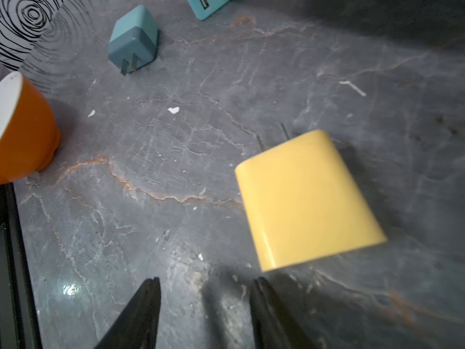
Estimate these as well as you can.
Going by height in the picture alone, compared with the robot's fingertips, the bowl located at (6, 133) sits higher.
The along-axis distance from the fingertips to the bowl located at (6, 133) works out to 11.1 centimeters.
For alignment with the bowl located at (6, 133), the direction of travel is left.
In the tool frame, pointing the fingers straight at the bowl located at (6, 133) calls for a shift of 17.1 centimeters to the left and 3.1 centimeters up.
